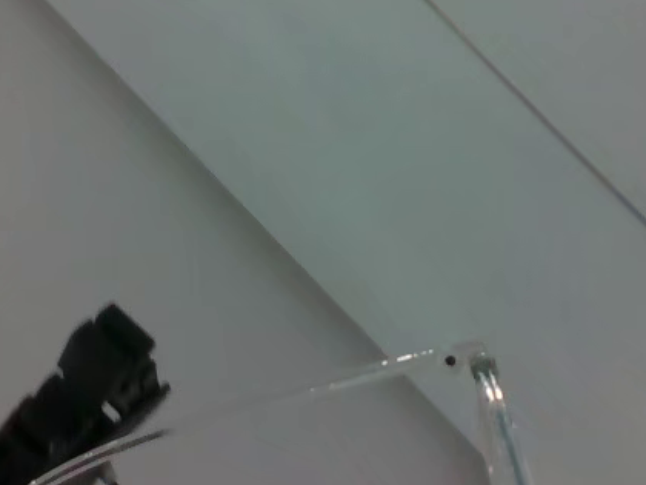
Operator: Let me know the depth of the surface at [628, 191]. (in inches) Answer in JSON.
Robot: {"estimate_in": 17.7}
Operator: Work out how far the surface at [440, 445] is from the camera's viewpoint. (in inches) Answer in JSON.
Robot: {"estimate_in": 30.1}
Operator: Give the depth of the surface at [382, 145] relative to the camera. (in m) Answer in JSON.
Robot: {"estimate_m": 0.558}
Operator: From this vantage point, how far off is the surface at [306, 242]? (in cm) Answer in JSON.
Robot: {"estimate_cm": 70.2}
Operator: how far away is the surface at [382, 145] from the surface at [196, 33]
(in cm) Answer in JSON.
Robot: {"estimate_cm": 15.5}
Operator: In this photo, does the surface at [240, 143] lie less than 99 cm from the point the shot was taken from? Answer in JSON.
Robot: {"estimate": true}
